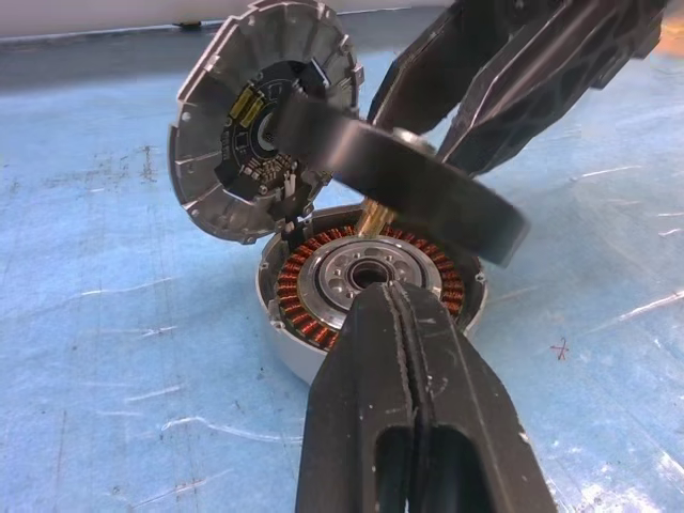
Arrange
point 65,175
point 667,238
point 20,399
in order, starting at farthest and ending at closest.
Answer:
point 65,175
point 667,238
point 20,399

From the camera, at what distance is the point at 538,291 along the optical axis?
0.206m

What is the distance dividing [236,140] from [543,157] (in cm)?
25.2

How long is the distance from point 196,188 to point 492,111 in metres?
0.093

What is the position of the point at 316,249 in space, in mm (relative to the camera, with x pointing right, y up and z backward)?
(-12, 5, -186)

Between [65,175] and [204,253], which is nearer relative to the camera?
[204,253]

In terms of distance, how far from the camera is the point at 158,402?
0.162 metres

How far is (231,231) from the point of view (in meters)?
0.163

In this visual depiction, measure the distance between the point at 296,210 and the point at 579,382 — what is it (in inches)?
5.38

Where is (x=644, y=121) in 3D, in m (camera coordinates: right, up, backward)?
(0.260, 0.121, -0.360)

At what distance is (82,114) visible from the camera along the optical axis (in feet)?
1.219

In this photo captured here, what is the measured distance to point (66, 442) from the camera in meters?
0.150

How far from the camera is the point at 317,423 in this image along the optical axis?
0.205 feet

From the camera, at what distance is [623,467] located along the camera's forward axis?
0.470ft

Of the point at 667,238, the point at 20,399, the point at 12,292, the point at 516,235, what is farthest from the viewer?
the point at 667,238

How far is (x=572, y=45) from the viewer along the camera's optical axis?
0.103 metres

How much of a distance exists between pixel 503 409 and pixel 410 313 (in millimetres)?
24

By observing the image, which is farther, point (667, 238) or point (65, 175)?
point (65, 175)

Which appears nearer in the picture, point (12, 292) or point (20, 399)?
point (20, 399)

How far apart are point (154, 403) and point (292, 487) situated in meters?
0.064

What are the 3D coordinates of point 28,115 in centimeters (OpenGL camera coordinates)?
(-28.4, 13.0, -37.1)

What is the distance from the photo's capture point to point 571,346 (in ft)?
0.593

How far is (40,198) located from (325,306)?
0.227m
